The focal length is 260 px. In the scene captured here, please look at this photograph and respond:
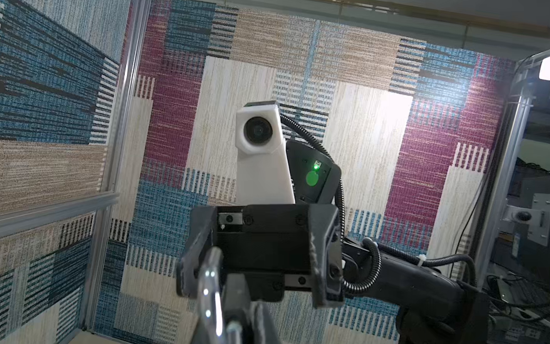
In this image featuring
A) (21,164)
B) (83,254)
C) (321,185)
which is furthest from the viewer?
(83,254)

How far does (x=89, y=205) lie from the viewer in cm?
57.2

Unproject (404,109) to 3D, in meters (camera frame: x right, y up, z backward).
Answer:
(0.334, 0.155, -0.737)

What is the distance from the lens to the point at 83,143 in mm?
579

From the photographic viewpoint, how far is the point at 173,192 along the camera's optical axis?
723mm

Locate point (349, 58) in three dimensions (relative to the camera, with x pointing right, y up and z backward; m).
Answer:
(0.190, 0.280, -0.716)

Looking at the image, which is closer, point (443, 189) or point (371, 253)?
point (371, 253)

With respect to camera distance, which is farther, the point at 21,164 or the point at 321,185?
the point at 21,164

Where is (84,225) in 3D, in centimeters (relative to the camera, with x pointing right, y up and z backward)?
(-53.1, -14.0, -65.3)

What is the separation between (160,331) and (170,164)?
1.565ft

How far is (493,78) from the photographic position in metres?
0.753

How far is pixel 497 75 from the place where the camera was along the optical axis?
2.472ft

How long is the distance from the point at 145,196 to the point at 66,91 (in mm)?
326

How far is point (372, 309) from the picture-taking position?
0.765 m

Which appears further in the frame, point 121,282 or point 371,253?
point 121,282

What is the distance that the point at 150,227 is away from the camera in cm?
72.9

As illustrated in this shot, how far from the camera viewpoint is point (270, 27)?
702 millimetres

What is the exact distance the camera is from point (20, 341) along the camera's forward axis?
512 millimetres

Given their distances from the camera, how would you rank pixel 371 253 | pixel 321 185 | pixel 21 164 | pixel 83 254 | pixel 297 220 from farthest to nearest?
pixel 83 254 → pixel 21 164 → pixel 371 253 → pixel 321 185 → pixel 297 220

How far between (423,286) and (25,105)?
0.693 m

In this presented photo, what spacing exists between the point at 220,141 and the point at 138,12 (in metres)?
0.402

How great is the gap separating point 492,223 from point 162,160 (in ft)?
2.909

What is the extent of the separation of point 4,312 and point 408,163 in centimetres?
99.1
